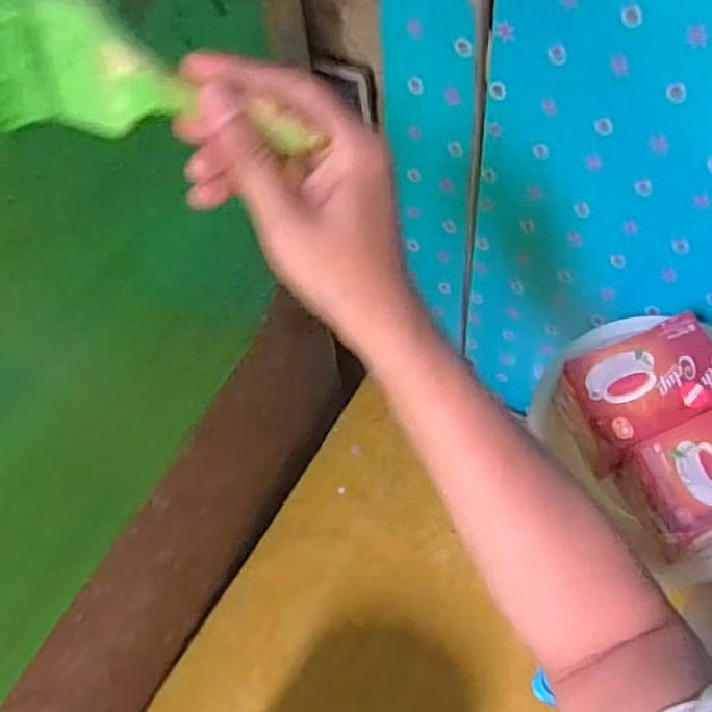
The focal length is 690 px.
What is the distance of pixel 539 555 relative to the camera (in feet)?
1.193

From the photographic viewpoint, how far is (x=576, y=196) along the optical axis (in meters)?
0.626

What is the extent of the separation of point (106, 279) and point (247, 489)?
1.139ft

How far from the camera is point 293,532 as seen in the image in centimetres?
80.8

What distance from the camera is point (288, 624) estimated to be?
75.6cm

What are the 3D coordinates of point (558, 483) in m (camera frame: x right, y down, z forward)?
(0.111, 0.071, 0.360)

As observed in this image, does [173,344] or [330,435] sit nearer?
[173,344]

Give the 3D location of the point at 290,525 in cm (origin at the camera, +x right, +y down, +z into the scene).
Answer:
(-7.7, 20.6, 81.3)

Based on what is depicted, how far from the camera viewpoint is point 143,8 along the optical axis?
17.71 inches

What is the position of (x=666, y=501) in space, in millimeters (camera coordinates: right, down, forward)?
(232, 109, 480)

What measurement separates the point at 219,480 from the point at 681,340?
45.3 cm

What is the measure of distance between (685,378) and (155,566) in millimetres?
494

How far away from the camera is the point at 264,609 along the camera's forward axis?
2.507 feet

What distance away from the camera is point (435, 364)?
0.349 m

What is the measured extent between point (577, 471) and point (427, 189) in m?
0.316

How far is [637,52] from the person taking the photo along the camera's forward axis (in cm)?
51.7

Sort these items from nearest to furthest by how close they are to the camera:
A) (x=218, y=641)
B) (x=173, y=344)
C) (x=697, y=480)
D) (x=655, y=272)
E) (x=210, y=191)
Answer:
(x=210, y=191)
(x=697, y=480)
(x=173, y=344)
(x=655, y=272)
(x=218, y=641)

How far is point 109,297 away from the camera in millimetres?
480

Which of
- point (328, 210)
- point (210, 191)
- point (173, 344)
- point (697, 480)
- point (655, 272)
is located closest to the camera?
point (328, 210)

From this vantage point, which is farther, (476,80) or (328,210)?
(476,80)

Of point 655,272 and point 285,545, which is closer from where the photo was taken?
point 655,272

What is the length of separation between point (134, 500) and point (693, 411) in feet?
1.496

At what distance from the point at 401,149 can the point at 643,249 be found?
246 millimetres
